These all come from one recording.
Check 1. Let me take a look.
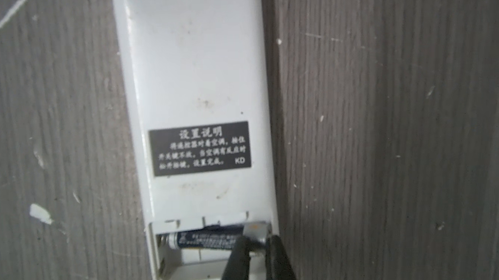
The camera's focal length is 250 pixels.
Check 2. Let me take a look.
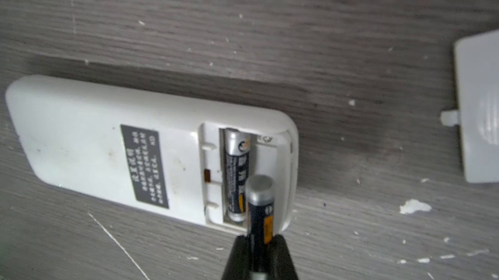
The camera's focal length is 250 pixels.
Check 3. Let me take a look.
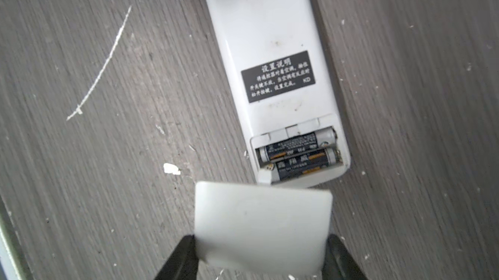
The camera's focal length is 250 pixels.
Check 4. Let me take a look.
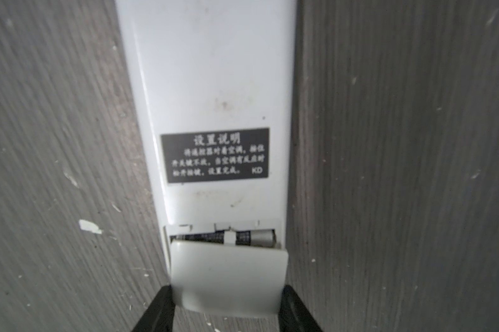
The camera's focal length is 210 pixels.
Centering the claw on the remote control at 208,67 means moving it 0 cm left and 9 cm up.
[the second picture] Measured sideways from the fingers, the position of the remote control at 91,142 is 7 cm left.
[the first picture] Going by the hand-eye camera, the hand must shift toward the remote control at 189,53 up.
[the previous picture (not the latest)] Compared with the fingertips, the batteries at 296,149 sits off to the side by 2 cm right.
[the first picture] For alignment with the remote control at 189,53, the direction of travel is left.
